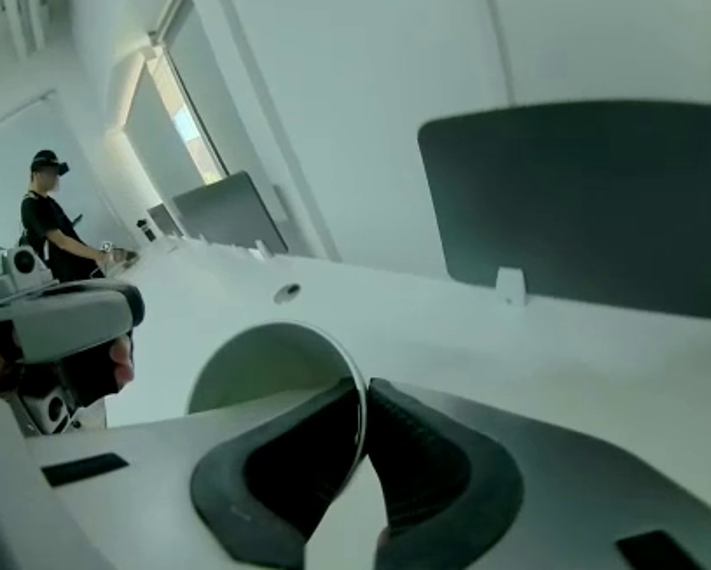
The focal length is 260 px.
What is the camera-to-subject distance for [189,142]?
1.137 m

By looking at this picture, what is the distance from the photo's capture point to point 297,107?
0.470 m

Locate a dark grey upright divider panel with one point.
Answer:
(640, 207)

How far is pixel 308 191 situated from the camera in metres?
0.619

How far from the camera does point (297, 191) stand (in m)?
0.615

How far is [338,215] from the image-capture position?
0.626 meters

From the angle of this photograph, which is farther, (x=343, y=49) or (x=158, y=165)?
(x=158, y=165)

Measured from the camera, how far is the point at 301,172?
59.0 centimetres

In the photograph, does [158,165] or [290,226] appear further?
[158,165]

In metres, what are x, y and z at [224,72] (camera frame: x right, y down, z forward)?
(-0.317, -0.489, 0.476)

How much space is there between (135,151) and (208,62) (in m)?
1.563

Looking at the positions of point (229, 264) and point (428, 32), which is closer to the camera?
point (428, 32)

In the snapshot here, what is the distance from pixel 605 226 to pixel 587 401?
0.190 metres

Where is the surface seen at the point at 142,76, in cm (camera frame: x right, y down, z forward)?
(-119.7, -110.3, 97.4)

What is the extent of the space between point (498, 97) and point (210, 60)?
1085 millimetres

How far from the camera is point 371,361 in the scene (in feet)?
1.247

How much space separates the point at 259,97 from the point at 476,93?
0.450 m

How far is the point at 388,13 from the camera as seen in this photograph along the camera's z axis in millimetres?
268
